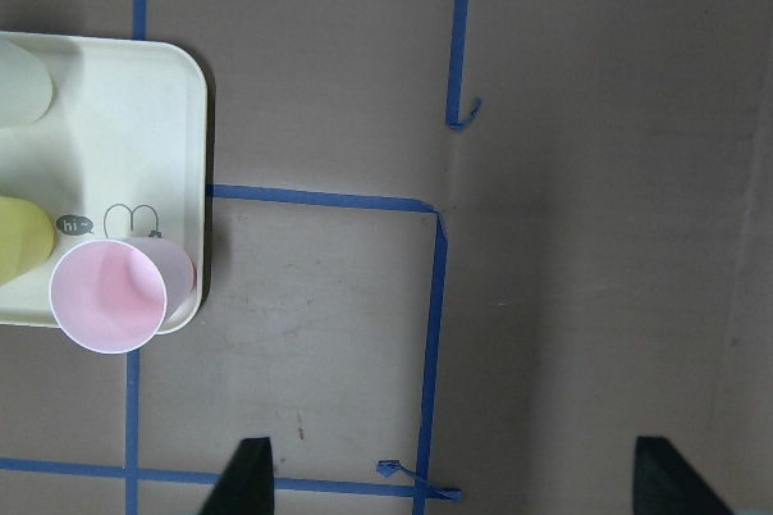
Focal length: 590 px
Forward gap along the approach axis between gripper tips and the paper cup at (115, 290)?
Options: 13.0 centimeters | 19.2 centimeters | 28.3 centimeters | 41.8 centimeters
28.3 centimeters
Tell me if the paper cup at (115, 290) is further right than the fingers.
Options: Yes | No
No
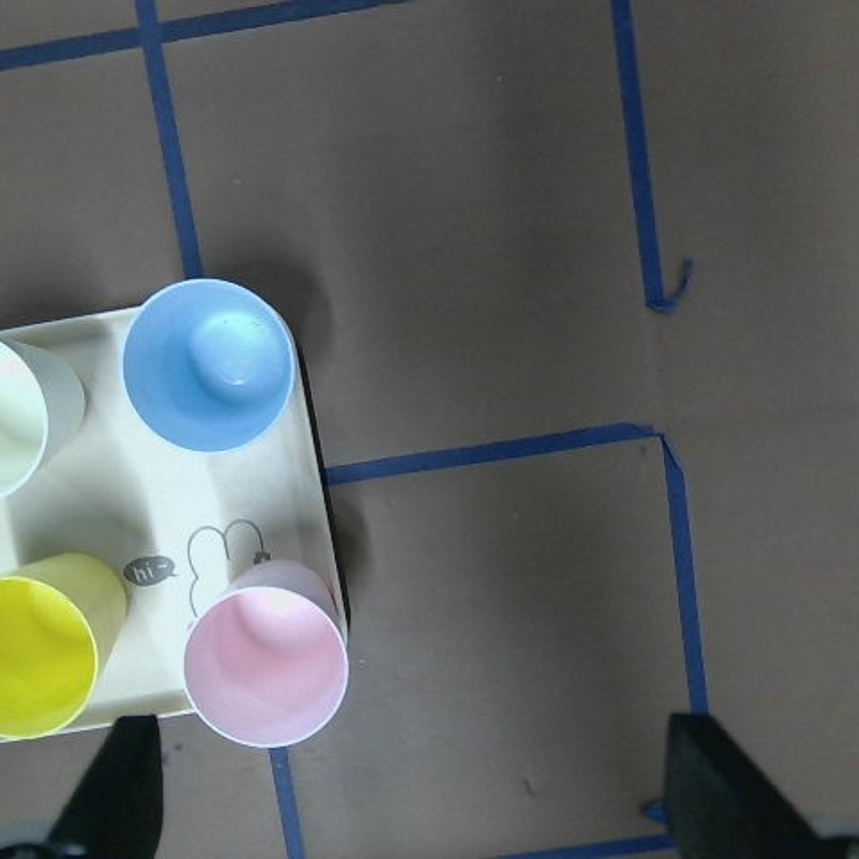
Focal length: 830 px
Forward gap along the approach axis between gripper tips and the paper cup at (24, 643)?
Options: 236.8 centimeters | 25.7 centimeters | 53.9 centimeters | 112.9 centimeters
25.7 centimeters
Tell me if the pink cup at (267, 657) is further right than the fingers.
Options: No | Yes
No
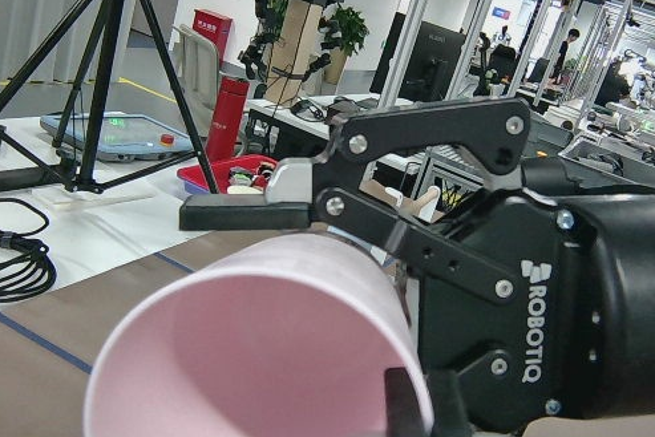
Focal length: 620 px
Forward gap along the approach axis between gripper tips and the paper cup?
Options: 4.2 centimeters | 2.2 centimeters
4.2 centimeters
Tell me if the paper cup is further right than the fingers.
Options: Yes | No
No
